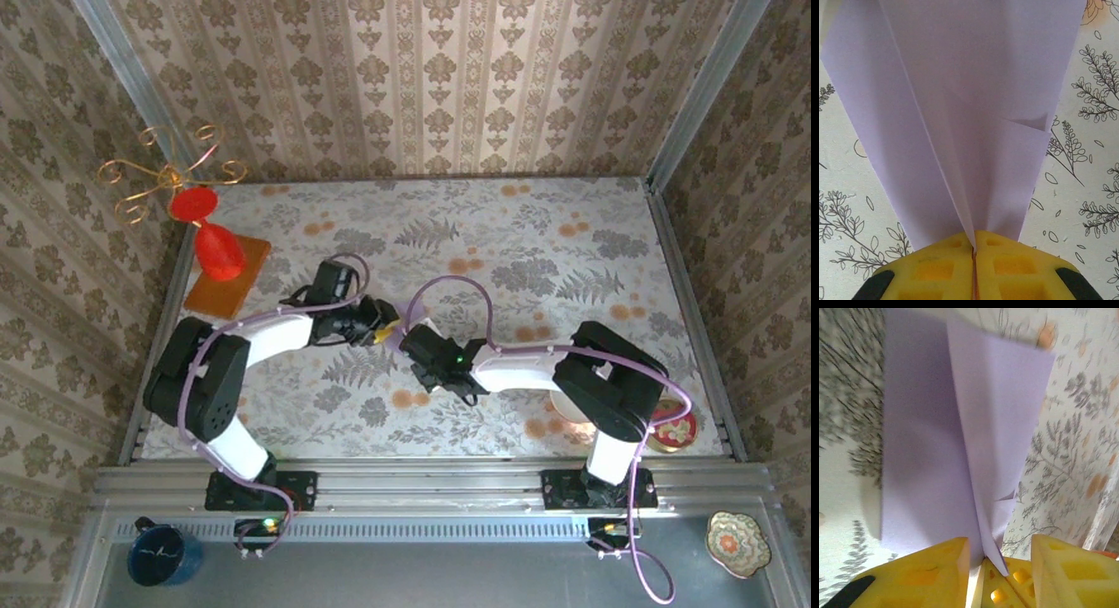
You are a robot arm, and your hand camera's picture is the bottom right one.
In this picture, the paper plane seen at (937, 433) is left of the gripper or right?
Left.
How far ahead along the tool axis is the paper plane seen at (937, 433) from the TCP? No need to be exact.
The paper plane seen at (937, 433) is 4 centimeters ahead.
